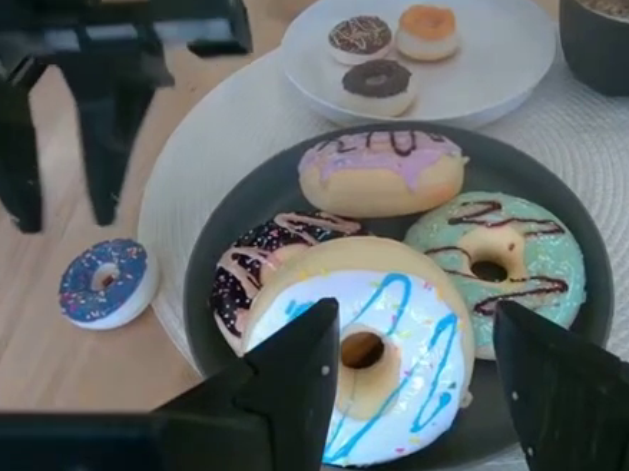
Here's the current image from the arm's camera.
* **distance from fingertips to the white plate located at (506, 60) (millimetres):** 284
* **measured fingertip distance to the dark grey plate located at (207, 254) (millimetres):** 153
